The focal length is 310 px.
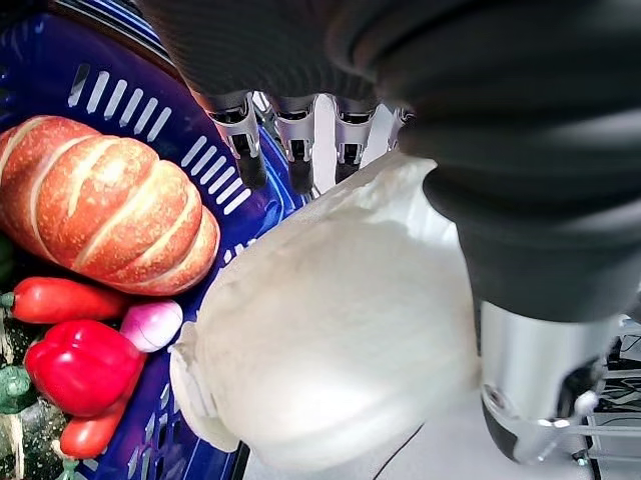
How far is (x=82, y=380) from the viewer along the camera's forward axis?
0.302 m

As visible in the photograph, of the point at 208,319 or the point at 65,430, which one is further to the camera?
the point at 65,430

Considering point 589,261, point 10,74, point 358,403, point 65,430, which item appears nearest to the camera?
point 589,261

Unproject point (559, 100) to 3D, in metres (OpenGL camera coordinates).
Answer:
(0.030, 0.020, -0.040)

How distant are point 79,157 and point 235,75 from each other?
0.277 meters

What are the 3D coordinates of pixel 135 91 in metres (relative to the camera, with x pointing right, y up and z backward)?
(-0.201, 0.177, -0.332)

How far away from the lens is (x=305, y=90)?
0.264ft

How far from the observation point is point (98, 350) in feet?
1.026

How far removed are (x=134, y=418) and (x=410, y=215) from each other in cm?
35.8

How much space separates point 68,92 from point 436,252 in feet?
1.282

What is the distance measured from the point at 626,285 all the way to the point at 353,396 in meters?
0.076

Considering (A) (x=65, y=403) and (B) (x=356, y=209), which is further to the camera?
(A) (x=65, y=403)

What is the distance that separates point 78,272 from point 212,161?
18.9cm

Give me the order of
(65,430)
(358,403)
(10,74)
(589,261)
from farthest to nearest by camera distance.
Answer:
(65,430)
(10,74)
(358,403)
(589,261)

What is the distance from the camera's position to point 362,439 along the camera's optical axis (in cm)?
10.2

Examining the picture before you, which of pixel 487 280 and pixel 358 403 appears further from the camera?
pixel 358 403

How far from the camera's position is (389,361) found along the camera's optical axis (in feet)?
0.325

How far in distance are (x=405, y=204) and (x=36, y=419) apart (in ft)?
1.346

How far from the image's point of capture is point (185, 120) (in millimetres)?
362

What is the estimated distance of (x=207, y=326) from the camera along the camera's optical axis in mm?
120

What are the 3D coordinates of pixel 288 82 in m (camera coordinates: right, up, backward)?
(-0.009, 0.043, -0.077)

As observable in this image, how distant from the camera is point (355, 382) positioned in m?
0.101

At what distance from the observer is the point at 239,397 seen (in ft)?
0.365
